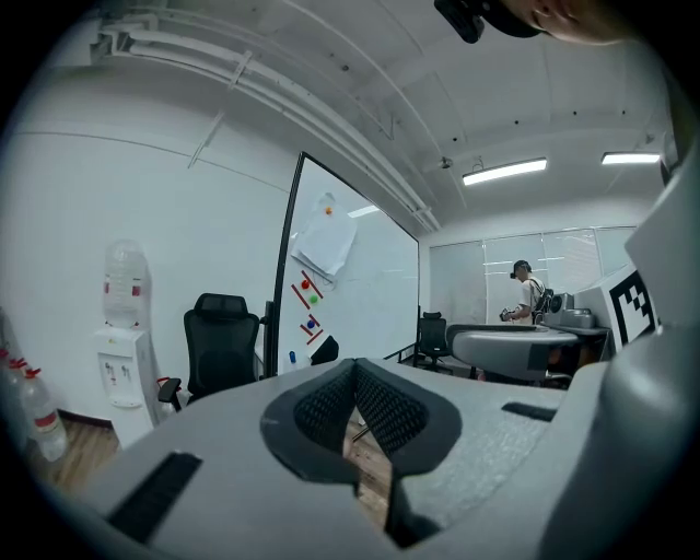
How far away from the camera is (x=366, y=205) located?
2.761ft

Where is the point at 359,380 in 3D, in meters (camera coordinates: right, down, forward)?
(0.005, 0.067, 0.098)

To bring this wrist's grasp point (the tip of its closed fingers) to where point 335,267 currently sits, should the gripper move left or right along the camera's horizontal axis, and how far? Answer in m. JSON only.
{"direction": "left", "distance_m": 0.069}

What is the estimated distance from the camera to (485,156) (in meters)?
1.958

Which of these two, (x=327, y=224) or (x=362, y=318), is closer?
(x=327, y=224)

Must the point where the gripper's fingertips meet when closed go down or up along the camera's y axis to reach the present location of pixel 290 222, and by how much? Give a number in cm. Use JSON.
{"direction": "up", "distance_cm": 23.6}

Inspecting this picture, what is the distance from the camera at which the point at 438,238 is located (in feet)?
10.682

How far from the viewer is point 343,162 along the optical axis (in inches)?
81.54

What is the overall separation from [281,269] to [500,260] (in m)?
3.529

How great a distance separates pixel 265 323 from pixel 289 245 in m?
0.249

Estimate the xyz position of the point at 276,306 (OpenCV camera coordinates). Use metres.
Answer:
(-0.224, 0.086, 0.463)

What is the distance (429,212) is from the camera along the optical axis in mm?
2617

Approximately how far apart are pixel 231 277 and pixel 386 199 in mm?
2696

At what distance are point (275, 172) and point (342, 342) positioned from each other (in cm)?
163.4

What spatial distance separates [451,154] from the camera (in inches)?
88.39

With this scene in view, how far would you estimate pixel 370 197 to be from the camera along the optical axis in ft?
7.969

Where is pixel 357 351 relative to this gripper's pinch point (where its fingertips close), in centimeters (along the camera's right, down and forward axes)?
(1.9, 29.0, 62.0)

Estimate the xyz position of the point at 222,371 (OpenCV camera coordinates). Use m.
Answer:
(-0.865, 0.628, 0.855)

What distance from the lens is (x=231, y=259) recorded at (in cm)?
108.8

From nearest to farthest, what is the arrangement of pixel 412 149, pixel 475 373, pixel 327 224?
1. pixel 327 224
2. pixel 475 373
3. pixel 412 149

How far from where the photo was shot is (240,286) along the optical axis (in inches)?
44.27

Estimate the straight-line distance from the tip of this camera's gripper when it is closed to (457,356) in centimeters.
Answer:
8.4

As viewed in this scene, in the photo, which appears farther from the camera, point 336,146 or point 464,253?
point 464,253

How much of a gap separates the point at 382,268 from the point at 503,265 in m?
2.965

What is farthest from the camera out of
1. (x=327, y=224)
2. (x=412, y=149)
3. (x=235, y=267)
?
(x=412, y=149)

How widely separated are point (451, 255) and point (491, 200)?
4.727ft

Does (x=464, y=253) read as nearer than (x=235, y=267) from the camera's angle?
No
